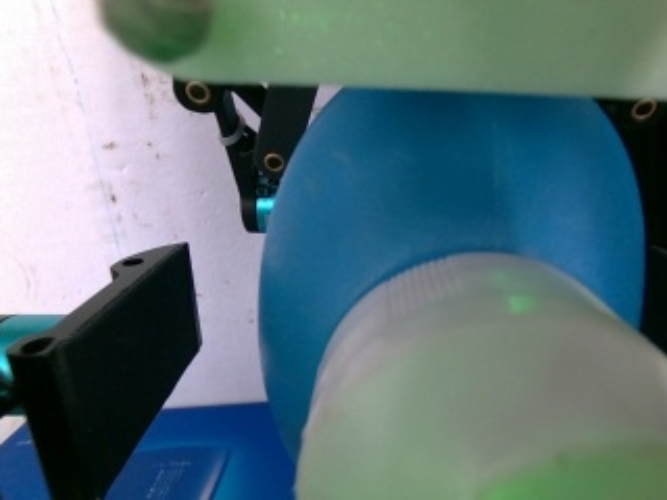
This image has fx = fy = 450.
(1) Depth check: is point (x=290, y=292) in front of point (x=73, y=253) from the camera's point of view? (Y/N)
Solution: Y
(2) the depth at point (x=174, y=128), in metres?
Solution: 0.279
(3) What's the distance from my viewpoint to point (x=46, y=73), in metres?
Solution: 0.272
(4) Can you tell me whether point (x=226, y=294) or point (x=515, y=234) is closer to the camera?
Solution: point (x=515, y=234)
(5) Guess how far point (x=584, y=165) is from the lens. (Unit: metres)
Solution: 0.065
(6) How much distance lies between point (x=226, y=294) and point (x=584, y=165), point to point, in metres?
Solution: 0.271
(7) how far is it point (x=174, y=128) to point (x=515, y=234)
(Unit: metres)
Solution: 0.257
